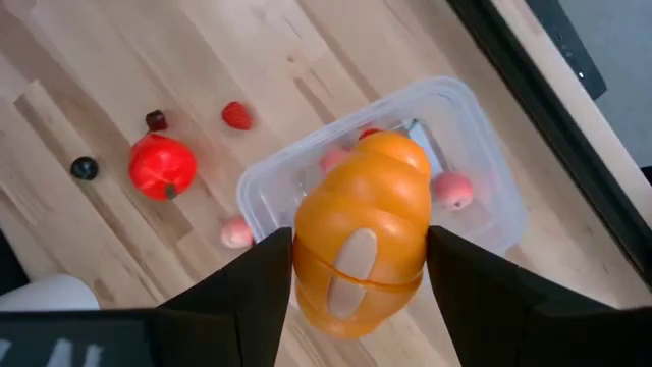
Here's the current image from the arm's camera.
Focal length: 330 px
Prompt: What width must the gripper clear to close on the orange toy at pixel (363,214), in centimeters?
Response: 3.8cm

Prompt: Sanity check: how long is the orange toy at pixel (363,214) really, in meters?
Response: 0.064m

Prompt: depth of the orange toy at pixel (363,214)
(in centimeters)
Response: 9.0cm

